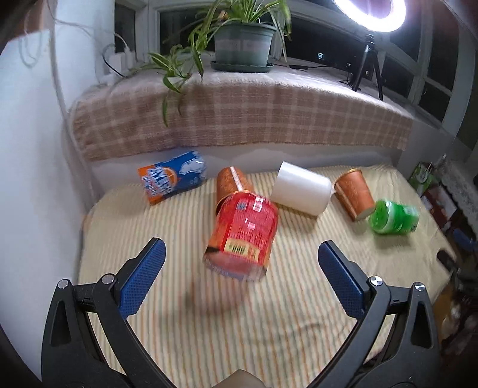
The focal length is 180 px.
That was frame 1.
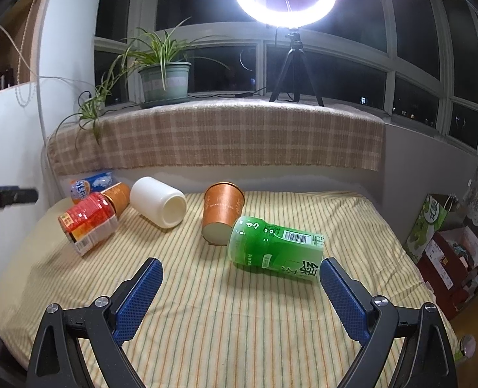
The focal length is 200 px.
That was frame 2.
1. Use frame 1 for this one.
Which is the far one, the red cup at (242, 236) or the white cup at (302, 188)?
the white cup
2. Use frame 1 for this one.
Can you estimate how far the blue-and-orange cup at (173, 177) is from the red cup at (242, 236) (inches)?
6.8 inches
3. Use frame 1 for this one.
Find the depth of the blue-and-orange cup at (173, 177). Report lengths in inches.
11.9 inches
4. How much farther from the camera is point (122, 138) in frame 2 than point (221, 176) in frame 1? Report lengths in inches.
3.2 inches
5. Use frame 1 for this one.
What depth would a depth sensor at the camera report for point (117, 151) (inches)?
11.8 inches
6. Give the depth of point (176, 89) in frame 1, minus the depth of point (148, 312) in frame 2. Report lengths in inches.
2.0 inches
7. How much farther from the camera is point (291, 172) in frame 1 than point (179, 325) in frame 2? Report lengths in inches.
4.2 inches
